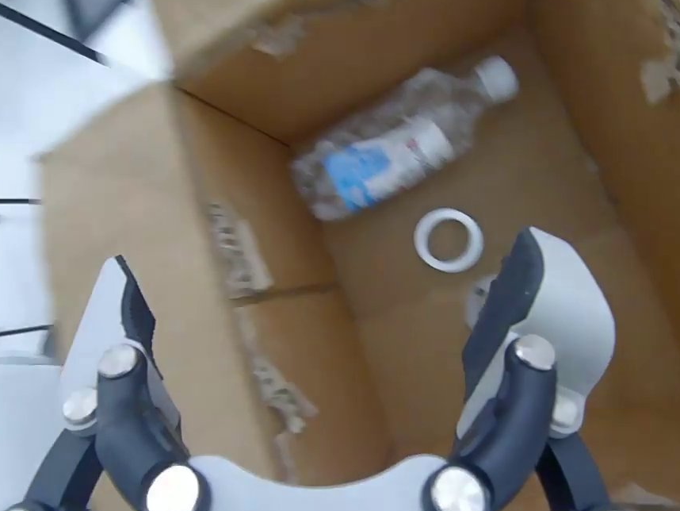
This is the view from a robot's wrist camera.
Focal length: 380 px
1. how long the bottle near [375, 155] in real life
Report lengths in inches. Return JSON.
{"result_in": 7.4}
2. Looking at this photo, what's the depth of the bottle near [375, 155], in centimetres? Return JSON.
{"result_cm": 29.0}
